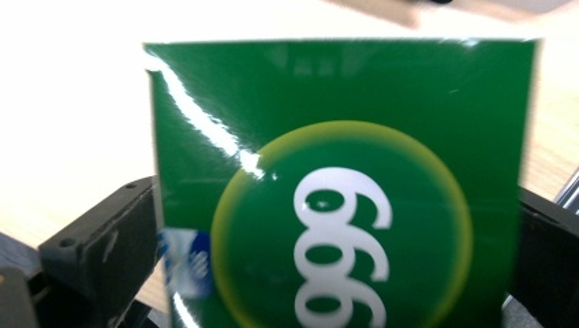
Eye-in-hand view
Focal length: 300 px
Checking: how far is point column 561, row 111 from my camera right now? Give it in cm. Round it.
Around 13 cm.

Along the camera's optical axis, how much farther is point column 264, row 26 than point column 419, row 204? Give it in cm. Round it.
Around 7 cm.

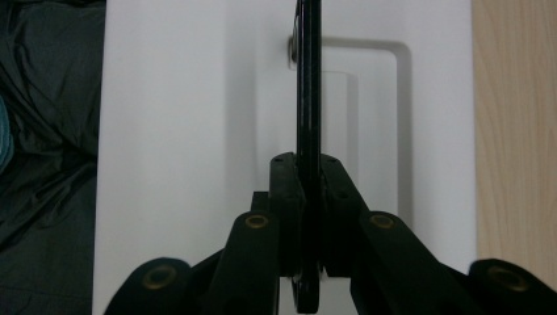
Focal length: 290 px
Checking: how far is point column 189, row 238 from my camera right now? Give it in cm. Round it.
Around 16 cm.

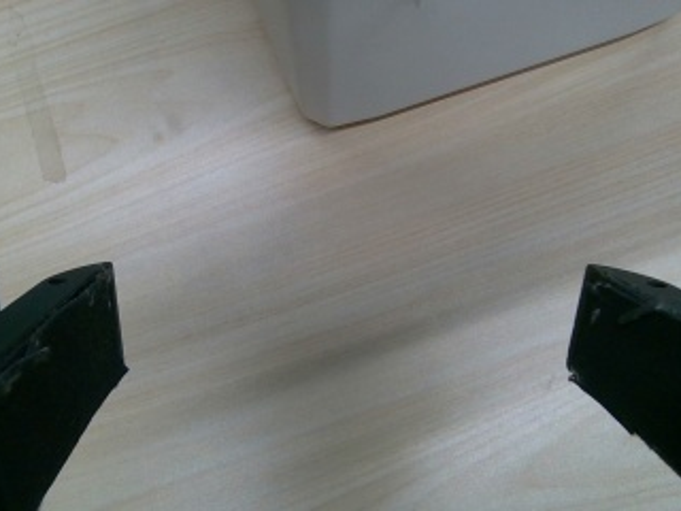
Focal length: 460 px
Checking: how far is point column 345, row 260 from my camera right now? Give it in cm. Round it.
Around 17 cm.

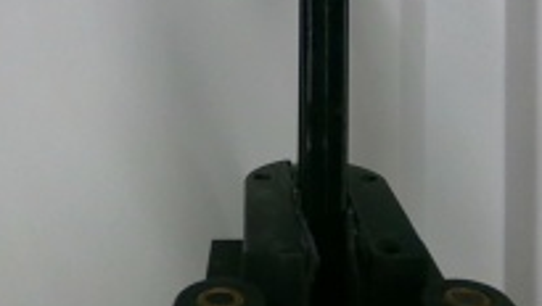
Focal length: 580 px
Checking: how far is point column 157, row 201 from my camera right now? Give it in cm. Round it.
Around 16 cm.

